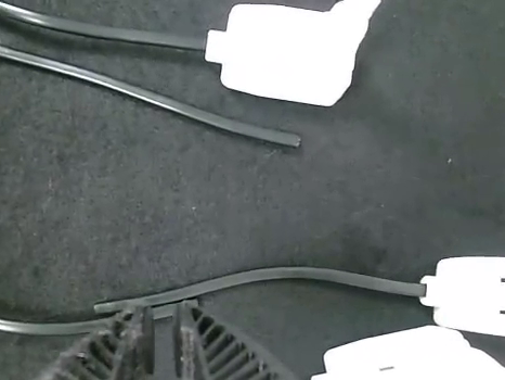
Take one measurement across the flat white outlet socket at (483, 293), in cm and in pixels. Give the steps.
Real size ~ 2.8 cm
Edges: (482, 333), (485, 257)
Apparent size = sqrt((485 - 482)**2 + (333 - 257)**2) = 76 px
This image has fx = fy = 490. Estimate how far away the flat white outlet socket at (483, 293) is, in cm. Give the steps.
Depth = focal length * real size / apparent size = 490 * 2.8 / 76 = 18.1 cm
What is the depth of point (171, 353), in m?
0.20
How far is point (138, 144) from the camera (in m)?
0.20
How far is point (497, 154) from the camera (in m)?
0.20
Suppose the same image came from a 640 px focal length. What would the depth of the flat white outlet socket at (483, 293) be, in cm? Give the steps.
Depth = focal length * real size / apparent size = 640 * 2.8 / 76 = 23.6 cm
